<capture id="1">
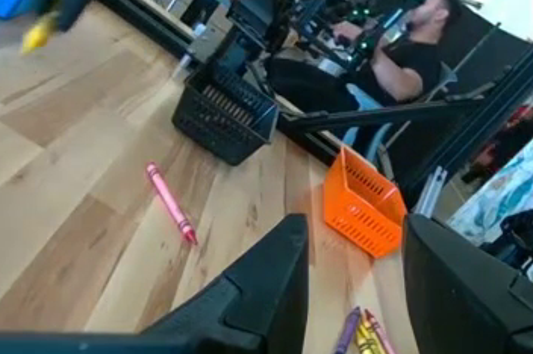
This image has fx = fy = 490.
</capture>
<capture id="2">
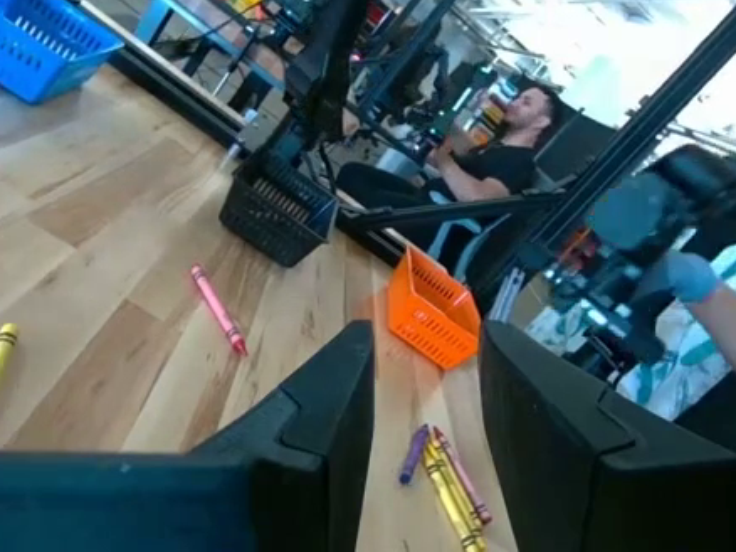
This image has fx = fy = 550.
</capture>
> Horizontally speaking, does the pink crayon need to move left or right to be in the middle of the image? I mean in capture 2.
right
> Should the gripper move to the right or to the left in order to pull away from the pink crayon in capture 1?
right
